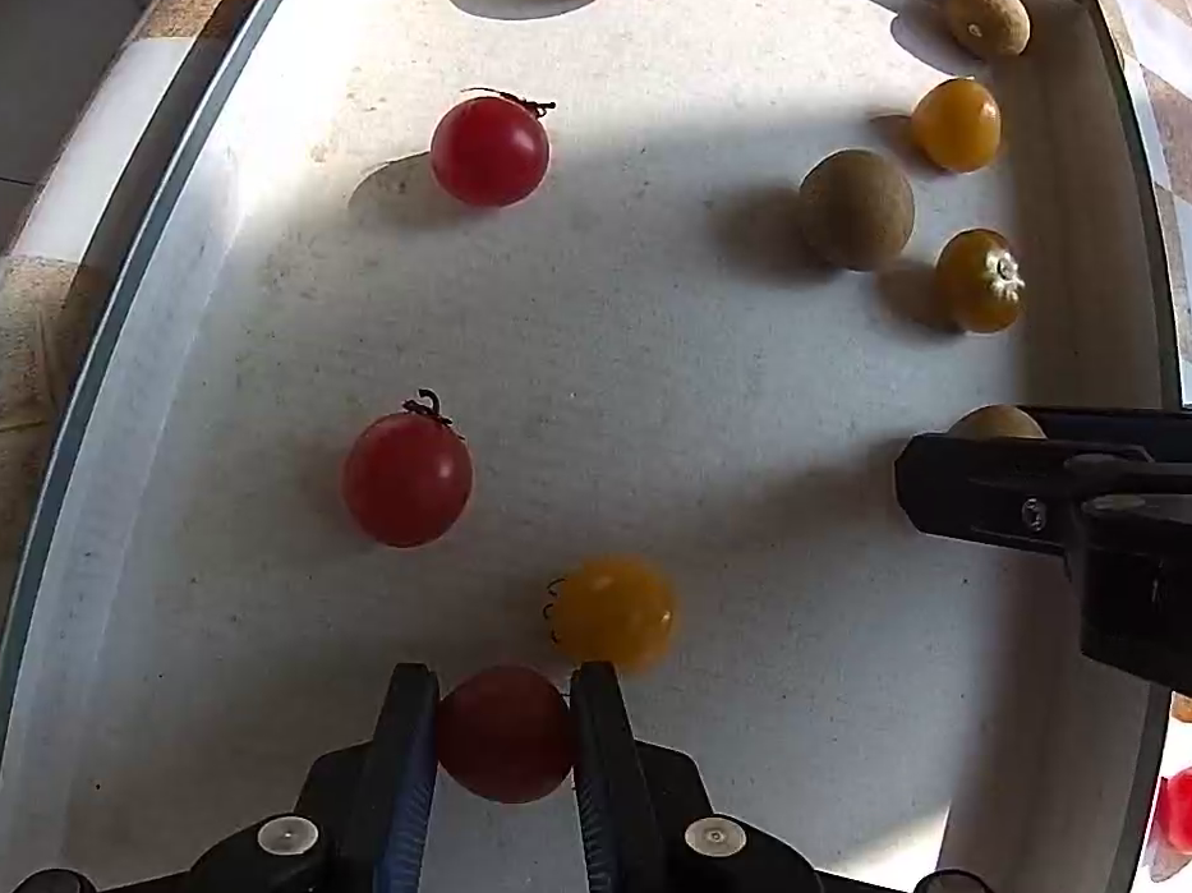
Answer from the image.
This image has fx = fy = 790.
Prompt: How wide does the red cherry tomato at 410,466 measure?
A. 6.3 centimeters B. 2.2 centimeters C. 3.7 centimeters
Response: B

Prompt: camera to the white tray distance pls
A. 31.0 centimeters B. 63.3 centimeters C. 7.5 centimeters D. 15.2 centimeters
Response: D

